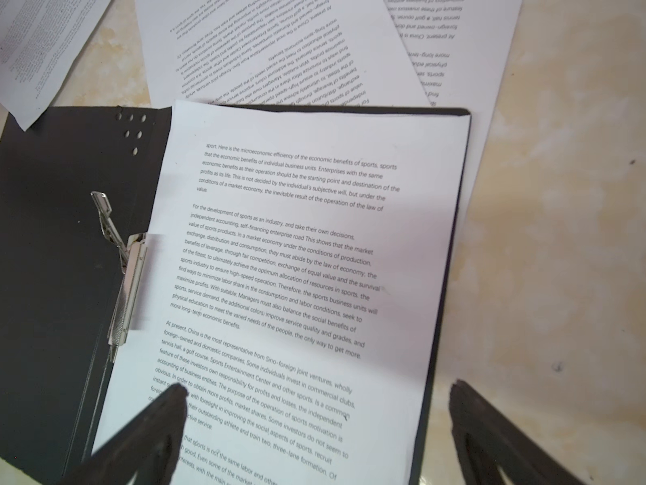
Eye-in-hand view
Between the surface at [93, 312] and the surface at [423, 419], the nearer to the camera turns out to be the surface at [423, 419].
Between the surface at [531, 290] and the surface at [259, 326], the nearer to the camera turns out to be the surface at [531, 290].
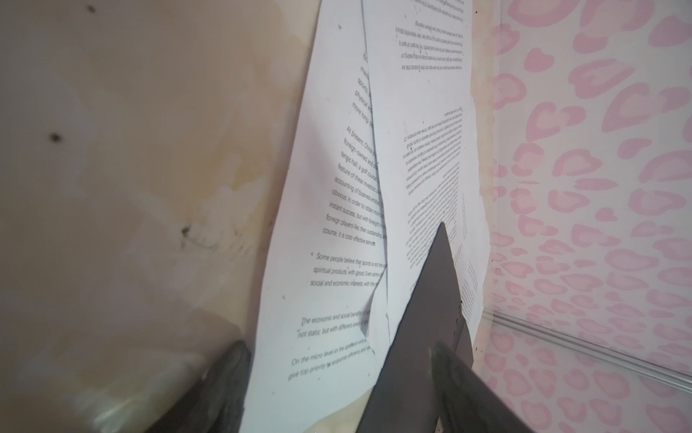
Between the surface at [461, 22] and the surface at [333, 346], the nearer to the camera turns out to be the surface at [333, 346].
Between the surface at [180, 168] and the surface at [432, 146], the nearer to the camera turns out to be the surface at [180, 168].
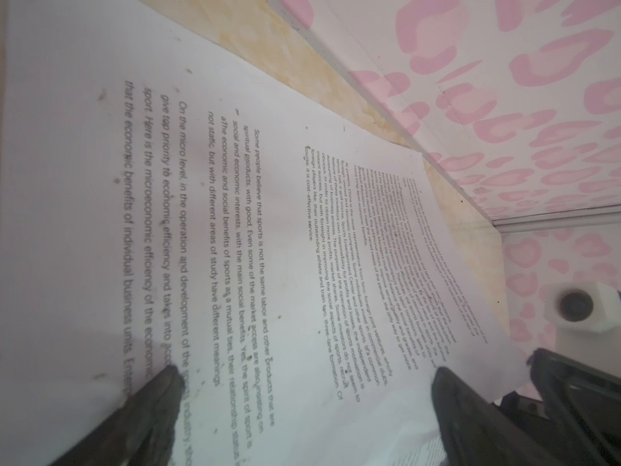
Between the surface at [153, 354] and the surface at [466, 134], the nearer to the camera turns out to be the surface at [153, 354].
Between the surface at [388, 145] and the surface at [471, 412], the nearer to the camera turns out to be the surface at [471, 412].
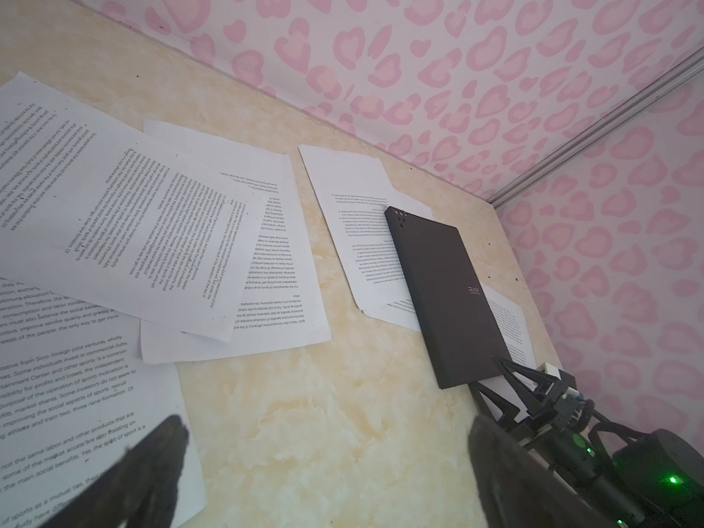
Between the surface at [78, 282] and the surface at [549, 386], the nearer to the camera turns out to be the surface at [78, 282].
Between the surface at [393, 353] and the surface at [177, 258], the nearer to the camera turns out to be the surface at [177, 258].
